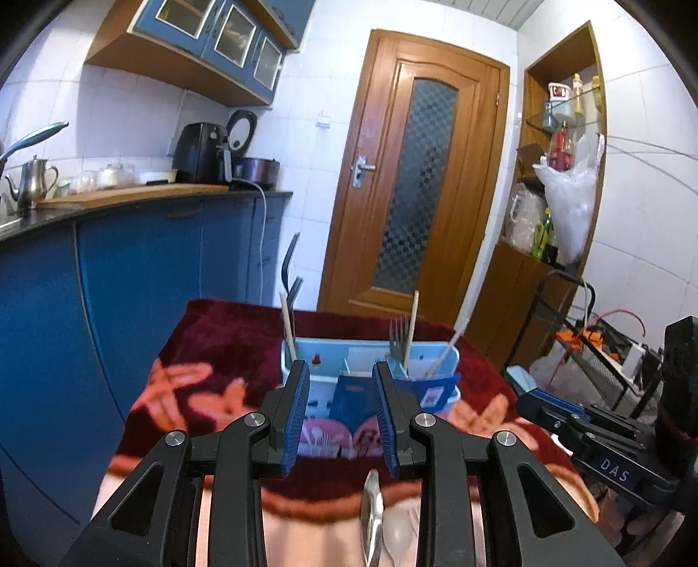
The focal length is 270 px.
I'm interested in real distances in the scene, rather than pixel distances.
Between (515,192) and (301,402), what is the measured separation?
4.632 ft

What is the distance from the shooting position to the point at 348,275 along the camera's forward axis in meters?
1.554

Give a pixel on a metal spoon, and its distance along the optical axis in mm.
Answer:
(373, 502), 198 mm

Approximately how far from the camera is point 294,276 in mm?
1635

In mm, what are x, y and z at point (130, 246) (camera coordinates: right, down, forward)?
(-510, -124, 488)

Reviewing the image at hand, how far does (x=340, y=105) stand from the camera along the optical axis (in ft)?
4.013

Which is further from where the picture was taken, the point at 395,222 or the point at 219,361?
the point at 395,222

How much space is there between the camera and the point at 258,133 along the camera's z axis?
1330mm

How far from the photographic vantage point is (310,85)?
1.190m

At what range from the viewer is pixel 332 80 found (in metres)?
1.163

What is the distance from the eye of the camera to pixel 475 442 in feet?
0.220

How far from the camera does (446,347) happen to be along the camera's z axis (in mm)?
298

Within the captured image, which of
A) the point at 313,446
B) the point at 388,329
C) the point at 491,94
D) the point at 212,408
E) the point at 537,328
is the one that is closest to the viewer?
the point at 313,446

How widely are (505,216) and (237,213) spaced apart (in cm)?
126.7

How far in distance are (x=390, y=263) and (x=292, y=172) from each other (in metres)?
0.772

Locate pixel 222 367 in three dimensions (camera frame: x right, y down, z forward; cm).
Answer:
(-16.7, 9.6, 34.0)

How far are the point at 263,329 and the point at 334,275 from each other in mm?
1130

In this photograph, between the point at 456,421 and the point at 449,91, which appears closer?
the point at 456,421
